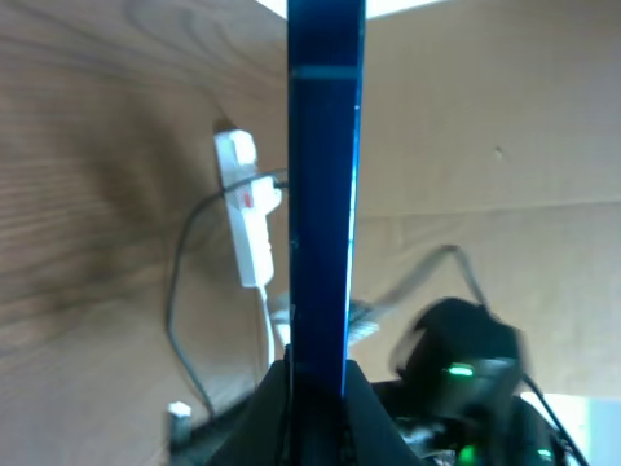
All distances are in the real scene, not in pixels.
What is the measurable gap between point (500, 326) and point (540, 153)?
62.6cm

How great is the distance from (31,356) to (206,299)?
8.42 inches

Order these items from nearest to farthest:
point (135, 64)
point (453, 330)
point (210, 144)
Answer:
point (453, 330), point (135, 64), point (210, 144)

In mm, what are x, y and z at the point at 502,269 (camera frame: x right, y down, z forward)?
(396, 76, 856)

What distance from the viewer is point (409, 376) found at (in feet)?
0.907

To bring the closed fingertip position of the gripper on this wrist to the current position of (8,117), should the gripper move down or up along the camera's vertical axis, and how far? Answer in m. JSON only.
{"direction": "up", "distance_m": 0.114}

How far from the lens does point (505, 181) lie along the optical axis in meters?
0.818

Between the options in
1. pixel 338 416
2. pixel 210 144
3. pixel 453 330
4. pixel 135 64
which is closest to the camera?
pixel 338 416

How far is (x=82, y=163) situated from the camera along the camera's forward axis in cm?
34.6

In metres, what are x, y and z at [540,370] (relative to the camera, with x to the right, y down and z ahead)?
(0.482, 0.290, 0.867)

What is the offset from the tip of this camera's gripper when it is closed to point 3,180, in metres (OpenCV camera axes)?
(-0.208, -0.069, 0.190)

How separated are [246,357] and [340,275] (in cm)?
53.9

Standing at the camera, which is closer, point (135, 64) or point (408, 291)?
point (135, 64)

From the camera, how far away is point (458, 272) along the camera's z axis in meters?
0.892

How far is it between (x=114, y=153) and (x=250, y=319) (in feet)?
0.981

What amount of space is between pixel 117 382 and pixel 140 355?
0.108 ft

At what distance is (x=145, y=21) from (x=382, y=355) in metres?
0.842

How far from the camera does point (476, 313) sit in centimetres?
28.8

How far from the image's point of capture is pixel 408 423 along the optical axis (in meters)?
0.287

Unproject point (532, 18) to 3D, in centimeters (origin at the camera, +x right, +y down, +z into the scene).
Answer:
(40.0, -38.6, 74.4)

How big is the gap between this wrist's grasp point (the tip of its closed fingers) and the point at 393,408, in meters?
0.217

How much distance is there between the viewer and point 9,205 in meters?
0.288

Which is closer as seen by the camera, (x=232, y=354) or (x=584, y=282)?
(x=232, y=354)

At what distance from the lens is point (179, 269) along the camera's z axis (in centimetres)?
45.1

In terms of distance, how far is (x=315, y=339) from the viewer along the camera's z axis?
2.74 inches

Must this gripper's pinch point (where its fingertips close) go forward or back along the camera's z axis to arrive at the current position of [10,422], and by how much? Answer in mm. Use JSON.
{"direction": "forward", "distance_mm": 184}

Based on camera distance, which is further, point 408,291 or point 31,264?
point 408,291
